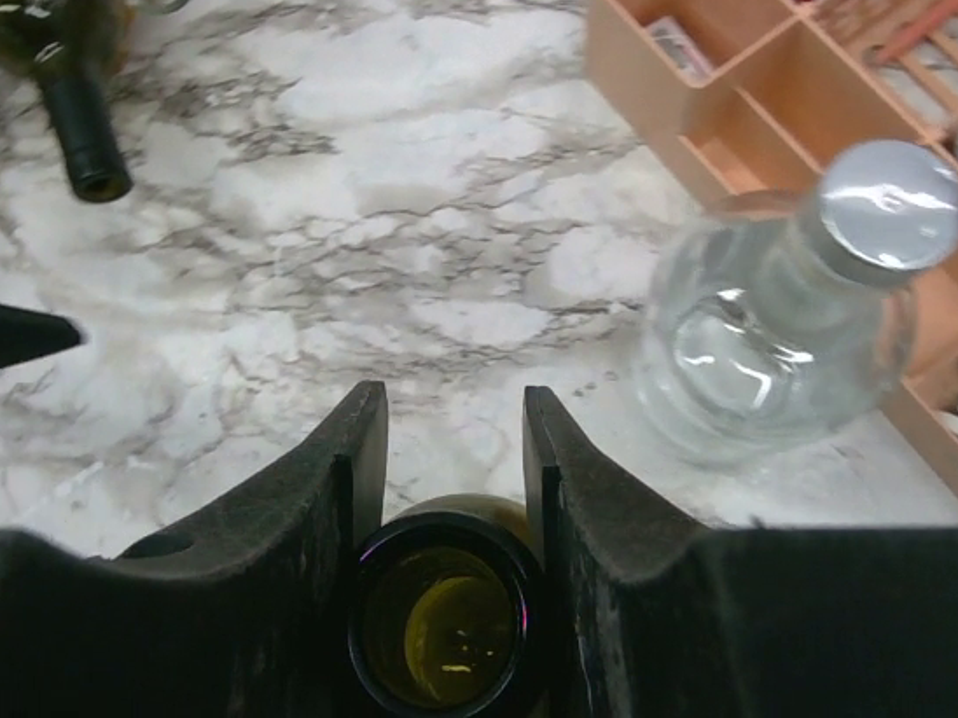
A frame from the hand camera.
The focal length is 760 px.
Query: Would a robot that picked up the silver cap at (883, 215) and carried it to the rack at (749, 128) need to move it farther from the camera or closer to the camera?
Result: farther
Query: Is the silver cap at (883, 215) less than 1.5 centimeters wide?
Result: no
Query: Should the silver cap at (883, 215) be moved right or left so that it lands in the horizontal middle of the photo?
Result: left
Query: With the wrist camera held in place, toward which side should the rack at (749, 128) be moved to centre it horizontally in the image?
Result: left
